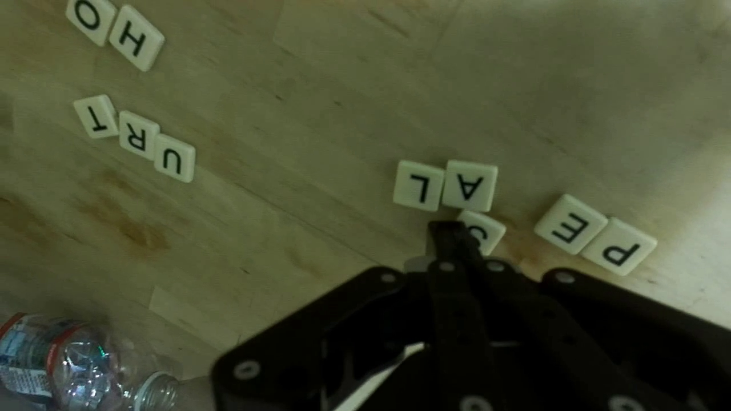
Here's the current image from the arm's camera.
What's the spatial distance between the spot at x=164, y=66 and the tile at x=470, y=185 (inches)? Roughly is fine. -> approximately 5 in
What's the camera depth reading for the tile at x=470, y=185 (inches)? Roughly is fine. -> approximately 6 in
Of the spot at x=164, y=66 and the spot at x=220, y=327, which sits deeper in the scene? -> the spot at x=220, y=327
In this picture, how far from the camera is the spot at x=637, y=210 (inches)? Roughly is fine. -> approximately 6 in
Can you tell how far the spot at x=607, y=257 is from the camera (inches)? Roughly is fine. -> approximately 6 in
